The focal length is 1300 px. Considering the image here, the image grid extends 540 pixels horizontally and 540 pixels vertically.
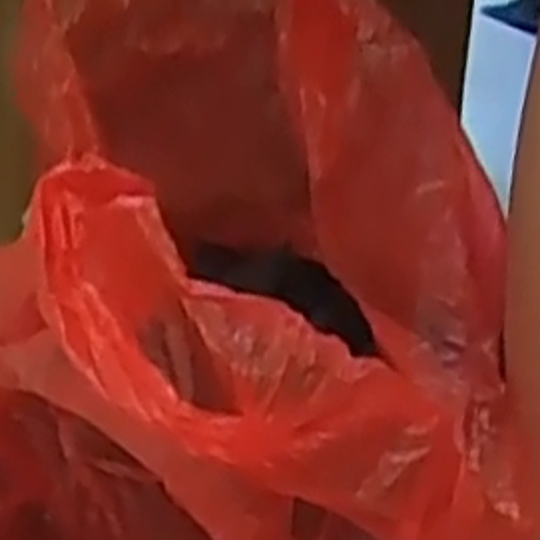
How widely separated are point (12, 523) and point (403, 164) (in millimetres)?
200

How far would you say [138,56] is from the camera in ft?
1.811

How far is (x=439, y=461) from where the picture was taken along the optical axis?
297 millimetres

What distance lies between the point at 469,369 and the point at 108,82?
228 mm

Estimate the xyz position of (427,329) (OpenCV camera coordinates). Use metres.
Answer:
(0.053, 0.020, 0.441)

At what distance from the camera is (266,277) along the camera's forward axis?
595mm

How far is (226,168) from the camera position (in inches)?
22.45

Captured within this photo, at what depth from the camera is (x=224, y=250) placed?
23.54 inches

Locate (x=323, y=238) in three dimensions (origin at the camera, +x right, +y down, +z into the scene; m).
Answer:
(0.020, -0.012, 0.495)

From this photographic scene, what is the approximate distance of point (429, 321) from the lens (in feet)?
1.458

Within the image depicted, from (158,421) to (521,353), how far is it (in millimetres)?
183

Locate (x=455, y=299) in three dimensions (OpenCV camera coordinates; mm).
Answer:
(63, 10, 449)

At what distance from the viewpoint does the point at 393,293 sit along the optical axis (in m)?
0.463

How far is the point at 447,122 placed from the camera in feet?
1.674

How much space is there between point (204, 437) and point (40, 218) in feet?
0.207

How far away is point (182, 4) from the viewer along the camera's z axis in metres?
0.552
